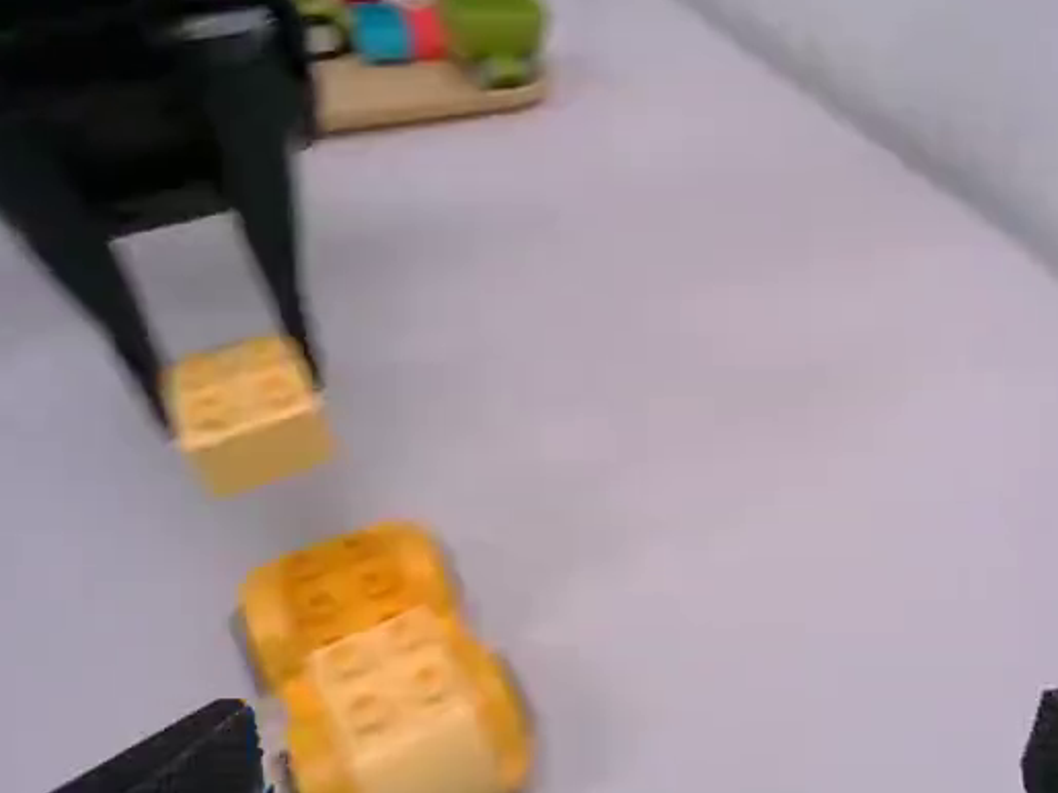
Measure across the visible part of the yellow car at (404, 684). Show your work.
True span ≈ 5.3 cm
Edges: (288, 726), (491, 654)
Span in pixels = √((491 - 288)² + (726 - 654)²) = 215 px
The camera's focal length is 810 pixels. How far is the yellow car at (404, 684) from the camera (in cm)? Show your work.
Distance = focal length · true span / span in pixels = 810 · 5.3 / 215 = 20.0 cm
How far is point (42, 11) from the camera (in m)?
0.187
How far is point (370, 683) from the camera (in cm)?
20.4
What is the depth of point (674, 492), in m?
0.311
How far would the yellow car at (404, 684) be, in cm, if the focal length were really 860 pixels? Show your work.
Distance = focal length · true span / span in pixels = 860 · 5.3 / 215 = 21.2 cm
